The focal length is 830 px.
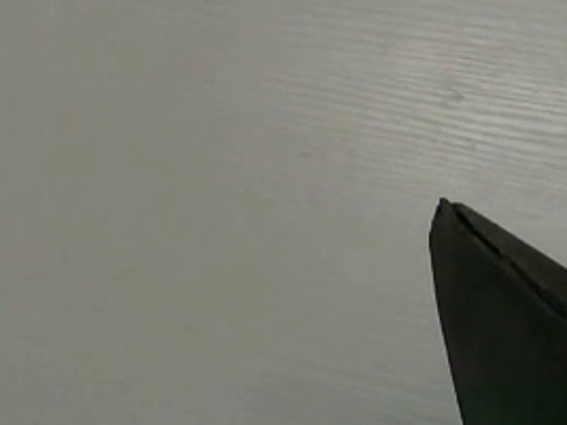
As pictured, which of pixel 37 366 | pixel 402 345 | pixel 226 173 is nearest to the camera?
pixel 402 345

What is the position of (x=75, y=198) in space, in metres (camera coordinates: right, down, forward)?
(-0.111, -0.008, 0.441)

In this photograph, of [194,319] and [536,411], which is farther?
[194,319]

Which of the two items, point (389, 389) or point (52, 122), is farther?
point (52, 122)

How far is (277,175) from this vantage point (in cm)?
40.0

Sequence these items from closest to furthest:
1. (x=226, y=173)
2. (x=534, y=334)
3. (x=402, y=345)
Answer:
(x=534, y=334), (x=402, y=345), (x=226, y=173)

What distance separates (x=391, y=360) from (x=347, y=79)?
0.129 m

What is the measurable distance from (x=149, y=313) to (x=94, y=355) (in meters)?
0.039

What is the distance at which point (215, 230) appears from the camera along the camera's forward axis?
16.16 inches

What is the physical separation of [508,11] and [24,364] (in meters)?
0.303

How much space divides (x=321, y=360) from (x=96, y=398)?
0.404ft

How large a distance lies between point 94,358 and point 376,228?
0.533 ft

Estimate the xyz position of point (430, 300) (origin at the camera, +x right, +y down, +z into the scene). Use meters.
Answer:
(0.063, 0.038, 0.371)

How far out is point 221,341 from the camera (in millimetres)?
406

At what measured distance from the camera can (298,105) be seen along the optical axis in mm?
399

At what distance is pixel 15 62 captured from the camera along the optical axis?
46.4cm

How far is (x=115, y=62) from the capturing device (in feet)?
1.438

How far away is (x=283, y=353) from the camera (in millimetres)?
394

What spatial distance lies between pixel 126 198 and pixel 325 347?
0.129 m

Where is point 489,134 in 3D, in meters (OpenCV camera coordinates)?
(0.089, -0.034, 0.365)

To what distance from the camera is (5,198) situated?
0.459 metres

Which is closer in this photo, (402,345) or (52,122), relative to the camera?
(402,345)

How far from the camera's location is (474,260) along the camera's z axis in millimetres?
125
